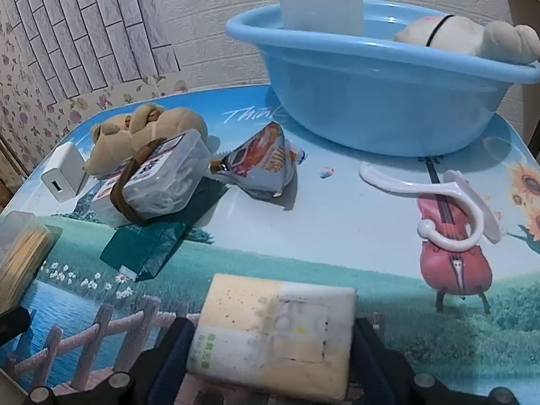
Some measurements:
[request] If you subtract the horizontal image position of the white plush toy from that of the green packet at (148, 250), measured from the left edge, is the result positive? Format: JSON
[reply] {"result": "no"}
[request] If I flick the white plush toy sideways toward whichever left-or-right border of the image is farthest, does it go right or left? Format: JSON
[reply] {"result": "left"}
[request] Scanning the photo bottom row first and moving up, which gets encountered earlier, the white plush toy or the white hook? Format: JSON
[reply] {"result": "the white hook"}
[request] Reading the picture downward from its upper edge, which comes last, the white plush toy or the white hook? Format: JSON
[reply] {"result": "the white hook"}
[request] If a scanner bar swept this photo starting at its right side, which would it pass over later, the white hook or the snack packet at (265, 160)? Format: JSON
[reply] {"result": "the snack packet"}
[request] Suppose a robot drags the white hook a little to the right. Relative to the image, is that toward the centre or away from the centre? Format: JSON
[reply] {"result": "away from the centre"}
